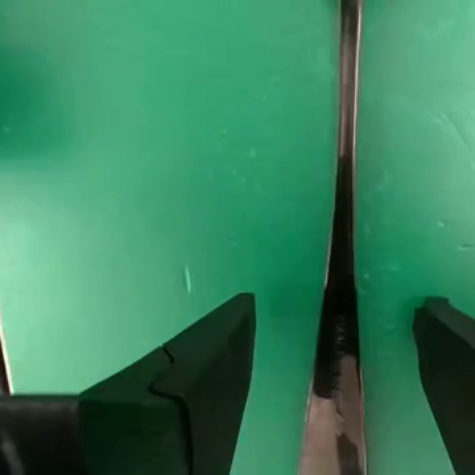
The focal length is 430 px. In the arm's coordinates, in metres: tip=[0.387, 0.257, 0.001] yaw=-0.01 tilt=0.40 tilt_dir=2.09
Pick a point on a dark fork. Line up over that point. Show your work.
Dark fork: at (338, 264)
Going straight down, the gripper lands at: (337, 311)
Error right in the picture ~ 0.001 m
Error up in the picture ~ 0.013 m
Picture right, in the arm's axes = (cos(yaw), sin(yaw)) = (cos(-0.01), sin(-0.01)) = (1.000, -0.010)
Picture up, in the arm's axes = (-sin(yaw), cos(yaw)) = (0.010, 1.000)
Move = error right * picture right + error up * picture up = 0.001 * (1.000, -0.010) + 0.013 * (0.010, 1.000) = (0.001, 0.013) m
Goal = tip + move = (0.387, 0.257) + (0.001, 0.013) = (0.388, 0.270) m
Length of the move = sqrt(0.001**2 + 0.013**2) = 0.013 m
Lined up before the move (within 0.02 m)? 0.013 < 0.02, so yes
